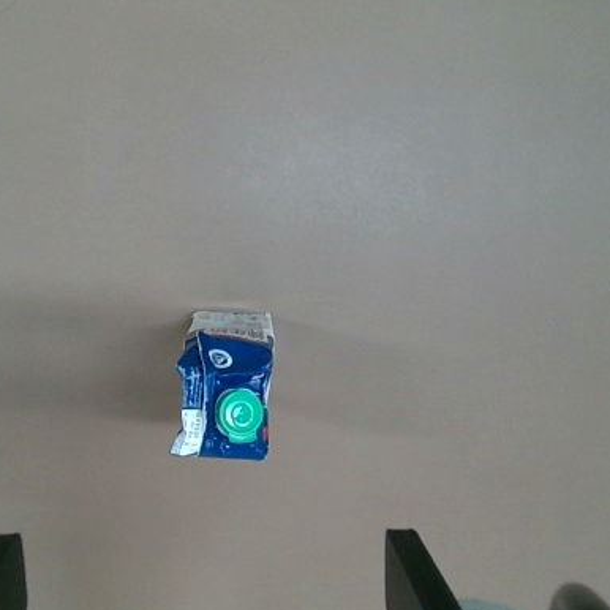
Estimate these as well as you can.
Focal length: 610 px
<question>What's the range from the camera to the milk at pixel <225, 389>? In mm, please. Return JSON.</question>
<answer>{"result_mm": 413}</answer>
